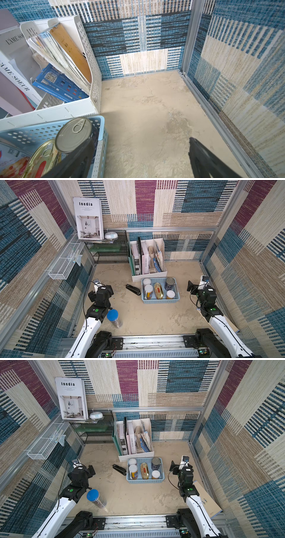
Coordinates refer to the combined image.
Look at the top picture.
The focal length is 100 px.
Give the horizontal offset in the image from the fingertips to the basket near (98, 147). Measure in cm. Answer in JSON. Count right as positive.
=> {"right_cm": -9.4}
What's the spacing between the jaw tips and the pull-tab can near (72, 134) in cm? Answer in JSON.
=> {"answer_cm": 20.4}
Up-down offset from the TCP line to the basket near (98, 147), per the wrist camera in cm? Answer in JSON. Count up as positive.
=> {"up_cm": -12.1}
